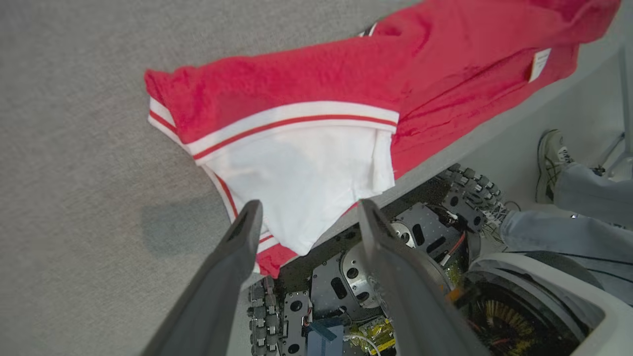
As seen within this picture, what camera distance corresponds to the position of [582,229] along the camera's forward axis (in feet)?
1.972

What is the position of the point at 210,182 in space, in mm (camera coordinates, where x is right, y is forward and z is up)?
(-80, 185, -8)

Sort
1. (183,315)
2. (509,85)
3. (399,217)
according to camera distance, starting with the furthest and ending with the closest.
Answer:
(399,217)
(509,85)
(183,315)

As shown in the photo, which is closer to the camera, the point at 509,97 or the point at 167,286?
the point at 167,286

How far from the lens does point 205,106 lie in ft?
0.520

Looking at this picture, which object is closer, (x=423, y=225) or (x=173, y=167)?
(x=173, y=167)

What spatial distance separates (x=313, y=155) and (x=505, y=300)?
0.998 ft

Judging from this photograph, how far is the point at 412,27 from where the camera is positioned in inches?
7.45

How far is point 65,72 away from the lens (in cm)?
14.5

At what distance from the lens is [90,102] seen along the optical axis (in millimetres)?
152

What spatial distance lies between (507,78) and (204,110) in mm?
296

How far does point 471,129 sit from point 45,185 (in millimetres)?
367

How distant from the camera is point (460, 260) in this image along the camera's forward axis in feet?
1.986

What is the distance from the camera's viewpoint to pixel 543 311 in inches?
9.99

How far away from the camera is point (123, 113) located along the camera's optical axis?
0.520 ft

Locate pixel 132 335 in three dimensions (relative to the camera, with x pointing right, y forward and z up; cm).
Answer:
(-15.9, 20.3, -14.2)

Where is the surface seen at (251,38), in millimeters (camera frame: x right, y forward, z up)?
(-46, 173, 96)

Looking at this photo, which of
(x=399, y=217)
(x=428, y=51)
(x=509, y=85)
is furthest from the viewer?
(x=399, y=217)

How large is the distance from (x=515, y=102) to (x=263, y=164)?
0.286 metres

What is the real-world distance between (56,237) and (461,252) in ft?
2.351

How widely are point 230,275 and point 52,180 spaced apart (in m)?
0.171

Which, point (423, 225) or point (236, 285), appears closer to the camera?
point (236, 285)

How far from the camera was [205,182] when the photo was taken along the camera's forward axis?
18.4cm
